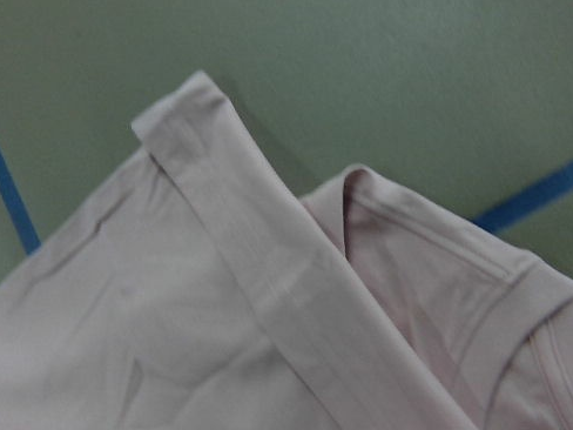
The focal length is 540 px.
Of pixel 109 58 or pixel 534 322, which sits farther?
pixel 109 58

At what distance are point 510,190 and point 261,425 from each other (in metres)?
0.144

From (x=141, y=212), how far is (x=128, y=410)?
9.3 centimetres

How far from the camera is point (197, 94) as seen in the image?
0.263m

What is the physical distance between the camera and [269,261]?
238 millimetres

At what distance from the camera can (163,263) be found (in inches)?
10.10

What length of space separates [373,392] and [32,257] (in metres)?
0.184

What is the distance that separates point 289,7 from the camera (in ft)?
0.842

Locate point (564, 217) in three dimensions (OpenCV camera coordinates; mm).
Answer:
(110, 1, 210)

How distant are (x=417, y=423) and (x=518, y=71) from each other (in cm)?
14.9

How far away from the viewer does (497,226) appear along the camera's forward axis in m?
0.217

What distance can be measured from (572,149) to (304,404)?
0.498 ft

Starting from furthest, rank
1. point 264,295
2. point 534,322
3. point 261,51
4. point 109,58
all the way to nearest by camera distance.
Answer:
point 109,58 > point 261,51 > point 264,295 > point 534,322

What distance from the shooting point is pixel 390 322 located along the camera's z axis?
218mm

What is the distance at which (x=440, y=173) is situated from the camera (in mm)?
226

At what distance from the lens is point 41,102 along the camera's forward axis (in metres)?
0.294

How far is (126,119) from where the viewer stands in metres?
0.276

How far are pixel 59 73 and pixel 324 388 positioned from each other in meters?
0.210

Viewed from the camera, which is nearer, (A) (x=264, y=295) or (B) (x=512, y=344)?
(B) (x=512, y=344)

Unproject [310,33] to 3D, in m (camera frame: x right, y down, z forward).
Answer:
(0.011, -0.084, 0.251)

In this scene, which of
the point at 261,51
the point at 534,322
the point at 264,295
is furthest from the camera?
the point at 261,51

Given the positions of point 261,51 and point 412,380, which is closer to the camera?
point 412,380

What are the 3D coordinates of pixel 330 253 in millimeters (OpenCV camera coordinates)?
(19, 16, 229)
